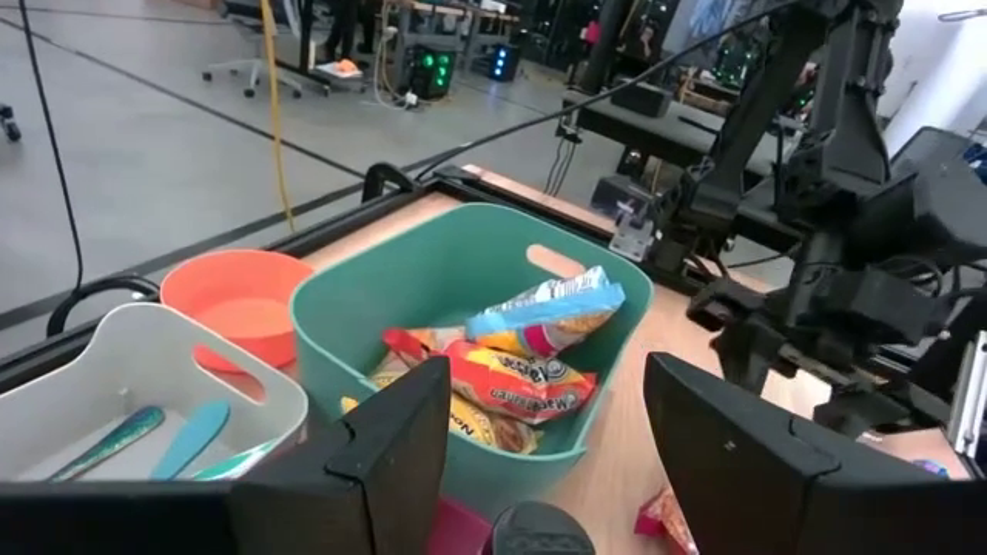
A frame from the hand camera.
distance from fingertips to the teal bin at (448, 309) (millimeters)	382
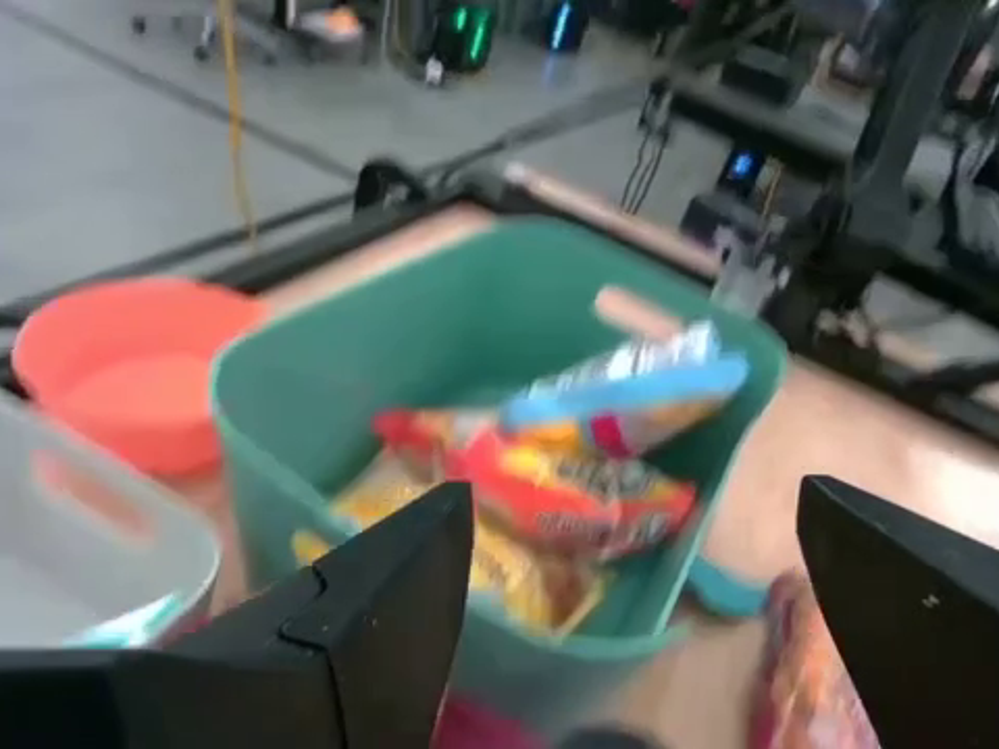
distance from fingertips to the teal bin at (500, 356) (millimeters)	342
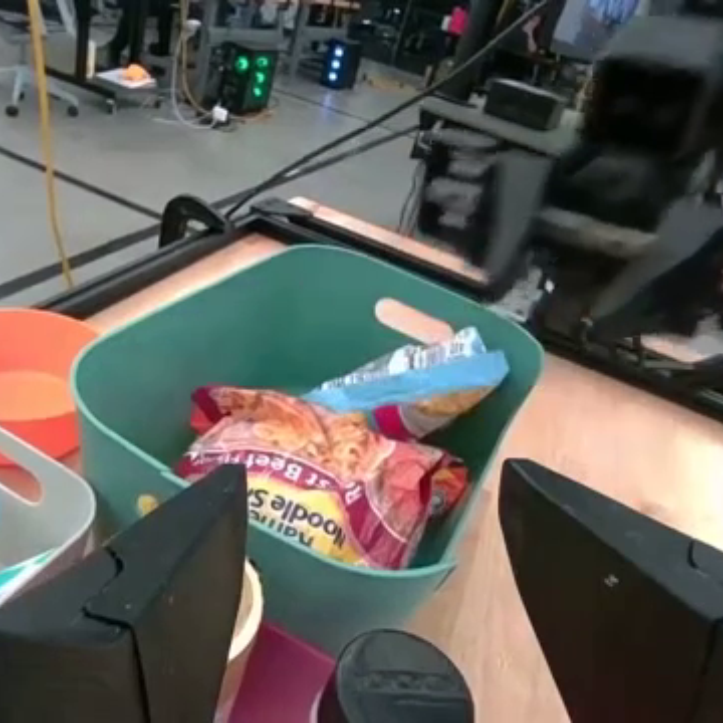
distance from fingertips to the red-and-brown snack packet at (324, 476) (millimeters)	182
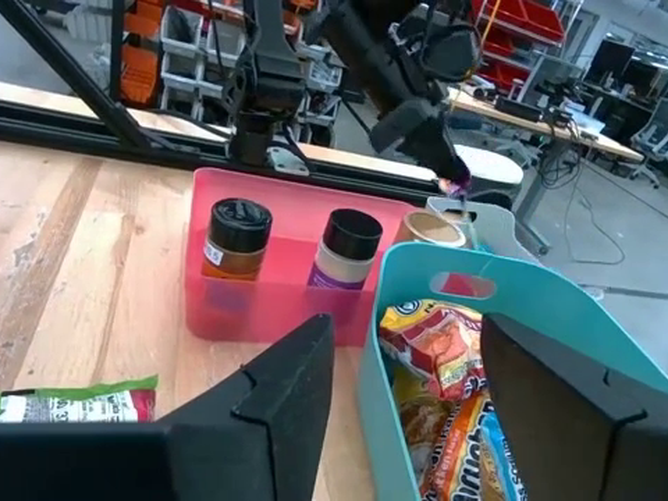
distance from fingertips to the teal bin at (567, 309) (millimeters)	303
